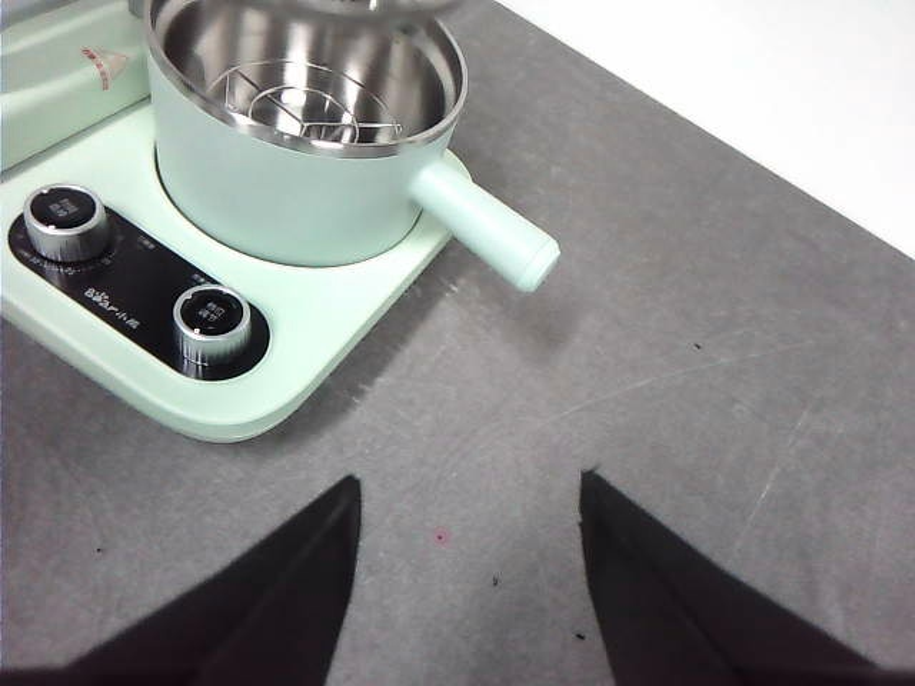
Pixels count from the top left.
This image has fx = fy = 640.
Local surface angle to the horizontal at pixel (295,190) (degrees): 88
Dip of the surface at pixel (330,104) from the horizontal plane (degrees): 37
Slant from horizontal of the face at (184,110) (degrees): 90
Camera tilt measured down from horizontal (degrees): 53
